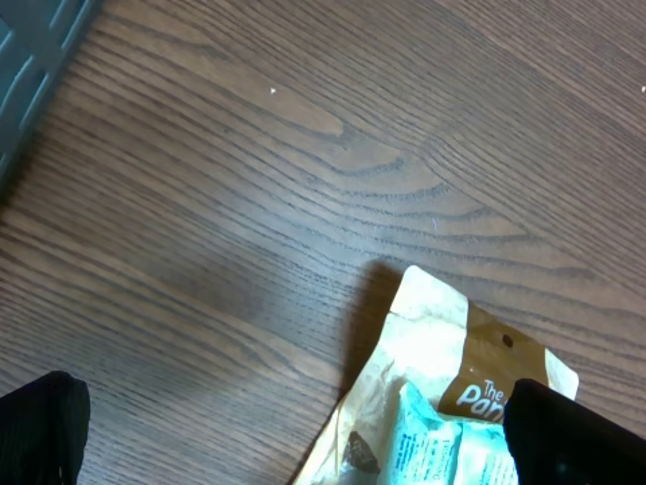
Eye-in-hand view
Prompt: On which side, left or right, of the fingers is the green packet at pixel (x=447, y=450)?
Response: right

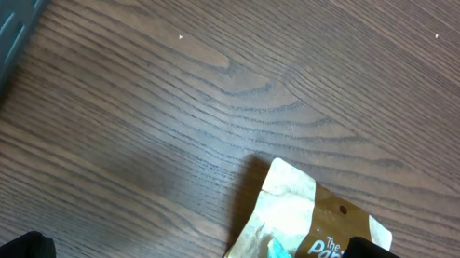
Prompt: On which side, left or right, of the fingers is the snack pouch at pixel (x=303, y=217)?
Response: right

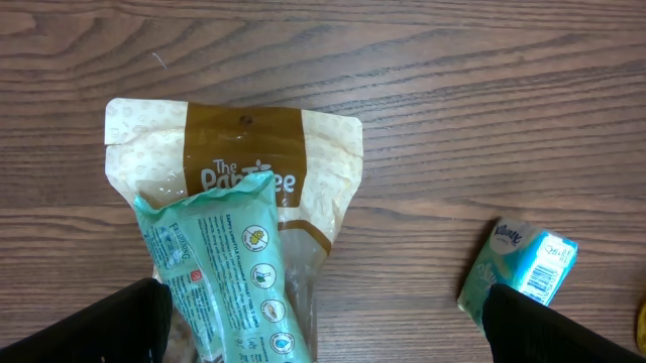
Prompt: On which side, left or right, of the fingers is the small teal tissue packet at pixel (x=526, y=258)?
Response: right

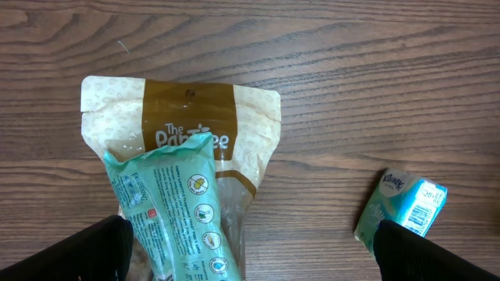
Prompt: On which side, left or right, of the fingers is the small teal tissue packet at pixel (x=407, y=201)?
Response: right

